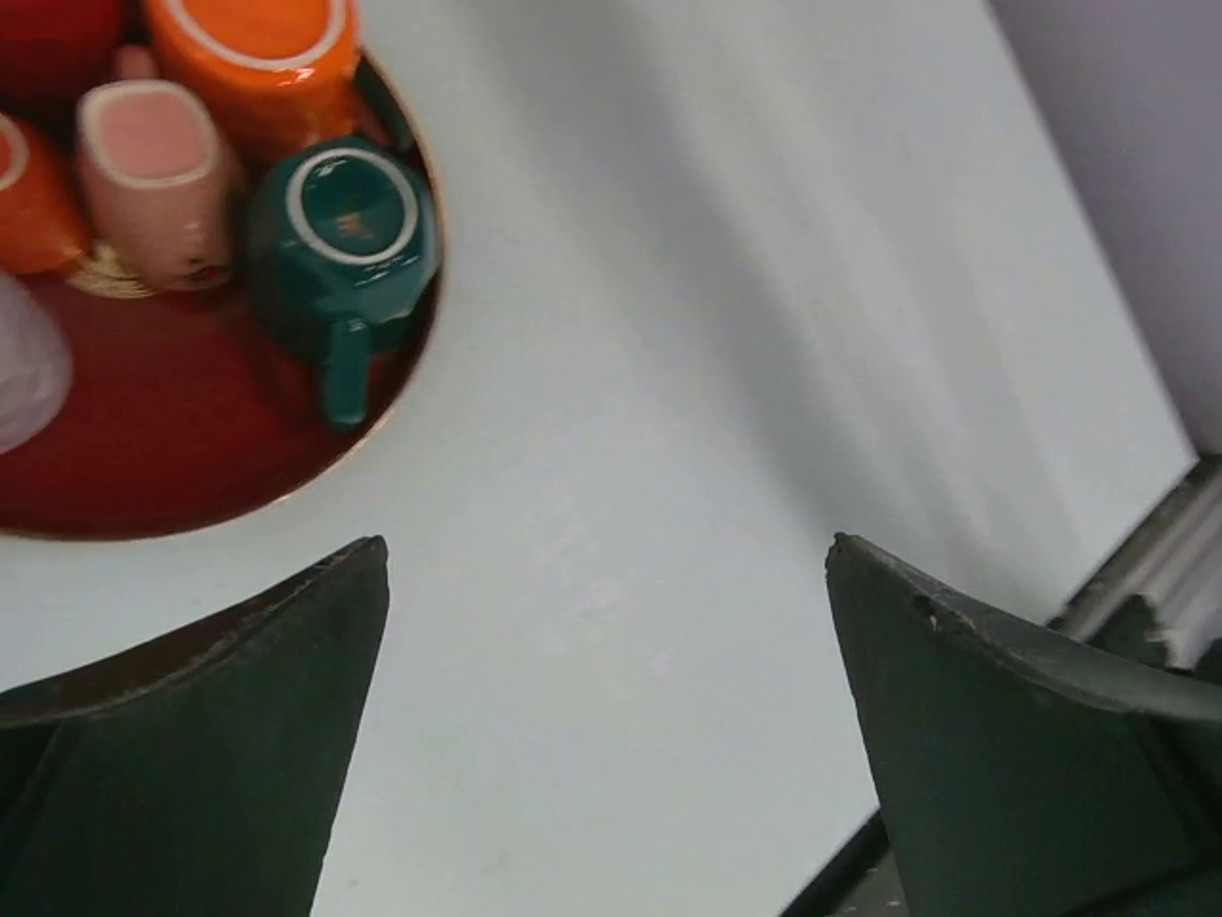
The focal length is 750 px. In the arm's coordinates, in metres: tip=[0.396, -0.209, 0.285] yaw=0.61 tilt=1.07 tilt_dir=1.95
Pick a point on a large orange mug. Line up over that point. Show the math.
Large orange mug: pixel (44, 234)
Where the gripper would land: (414, 559)
Offset right in the picture ≈ -0.165 m
Offset up in the picture ≈ 0.139 m
Picture right, in the arm's axes = (cos(yaw), sin(yaw)) = (cos(0.61), sin(0.61)) = (0.820, 0.573)
Picture up, in the arm's axes = (-sin(yaw), cos(yaw)) = (-0.573, 0.820)
Move = offset right × picture right + offset up × picture up = -0.165 × (0.820, 0.573) + 0.139 × (-0.573, 0.820) = (-0.215, 0.019) m
Target = tip + move = (0.396, -0.209) + (-0.215, 0.019) = (0.181, -0.190) m
Distance to move = √((-0.215)² + 0.019²) = 0.216 m
Already lined up (within 0.02 m)? 0.216 ≥ 0.02, so no
